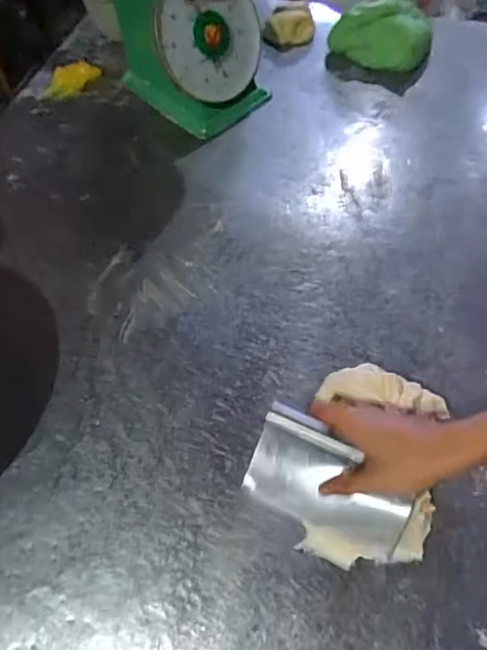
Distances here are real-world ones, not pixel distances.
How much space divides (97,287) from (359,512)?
0.43 meters

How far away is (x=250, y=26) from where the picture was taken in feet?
2.57

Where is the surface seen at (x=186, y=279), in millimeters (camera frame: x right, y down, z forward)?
(-79, -63, 679)

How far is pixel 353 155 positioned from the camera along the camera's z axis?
31.90 inches

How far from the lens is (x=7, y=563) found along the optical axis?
0.50 meters

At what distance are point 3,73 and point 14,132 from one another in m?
1.02

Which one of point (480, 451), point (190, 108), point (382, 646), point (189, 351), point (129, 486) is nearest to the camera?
point (480, 451)

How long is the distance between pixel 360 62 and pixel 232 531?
2.742 ft

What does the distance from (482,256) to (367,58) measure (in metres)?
0.46

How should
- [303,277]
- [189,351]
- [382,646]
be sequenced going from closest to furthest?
[382,646] → [189,351] → [303,277]

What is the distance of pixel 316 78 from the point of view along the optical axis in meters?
0.91

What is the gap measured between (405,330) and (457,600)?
12.00 inches

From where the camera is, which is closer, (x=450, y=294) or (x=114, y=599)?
(x=114, y=599)

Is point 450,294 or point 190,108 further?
point 190,108

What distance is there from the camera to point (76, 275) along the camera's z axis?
682mm

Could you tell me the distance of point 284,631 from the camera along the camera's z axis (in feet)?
1.56

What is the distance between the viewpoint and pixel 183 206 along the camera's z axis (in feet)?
2.42

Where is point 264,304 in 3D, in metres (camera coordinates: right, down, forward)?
(0.028, -0.028, 0.666)

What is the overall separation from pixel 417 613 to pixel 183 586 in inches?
9.08

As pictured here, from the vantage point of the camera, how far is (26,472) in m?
0.55

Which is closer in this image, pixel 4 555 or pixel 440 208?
pixel 4 555

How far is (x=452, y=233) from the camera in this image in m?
0.72

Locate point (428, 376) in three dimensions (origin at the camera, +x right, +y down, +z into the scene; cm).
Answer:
(22.8, 6.3, 60.9)
